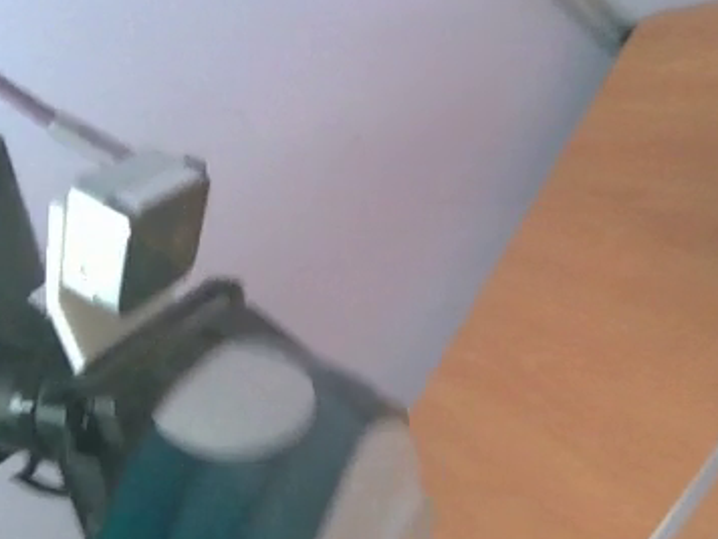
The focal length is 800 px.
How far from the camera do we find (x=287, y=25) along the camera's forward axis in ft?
2.397

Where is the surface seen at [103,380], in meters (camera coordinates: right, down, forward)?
(-0.081, 0.036, 0.255)

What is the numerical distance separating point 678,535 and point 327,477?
349 mm

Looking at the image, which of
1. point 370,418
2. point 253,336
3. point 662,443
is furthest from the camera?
point 662,443

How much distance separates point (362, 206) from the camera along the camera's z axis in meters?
0.786

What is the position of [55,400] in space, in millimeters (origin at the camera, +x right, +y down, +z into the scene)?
(-96, 42, 255)

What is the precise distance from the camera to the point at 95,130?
26.96 inches

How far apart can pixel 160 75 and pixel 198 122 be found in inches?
1.92

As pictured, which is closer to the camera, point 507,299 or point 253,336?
point 253,336

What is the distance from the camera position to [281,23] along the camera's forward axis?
0.728 meters

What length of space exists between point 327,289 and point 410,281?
0.292 feet

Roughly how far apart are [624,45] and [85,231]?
73.6 cm

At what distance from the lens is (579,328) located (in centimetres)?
62.3

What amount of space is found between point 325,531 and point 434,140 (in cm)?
65.5

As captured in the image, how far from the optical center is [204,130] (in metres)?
0.718

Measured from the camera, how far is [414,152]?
797mm

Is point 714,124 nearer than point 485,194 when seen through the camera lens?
Yes

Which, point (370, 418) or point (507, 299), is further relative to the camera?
point (507, 299)

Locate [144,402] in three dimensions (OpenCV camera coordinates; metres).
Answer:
(-0.070, 0.043, 0.259)

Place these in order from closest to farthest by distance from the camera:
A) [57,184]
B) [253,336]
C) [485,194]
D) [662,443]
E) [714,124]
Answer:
[253,336], [662,443], [714,124], [57,184], [485,194]

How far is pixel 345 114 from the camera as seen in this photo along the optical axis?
0.765 metres

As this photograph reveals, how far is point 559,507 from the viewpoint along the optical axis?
53.9 cm

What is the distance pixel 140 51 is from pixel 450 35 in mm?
296
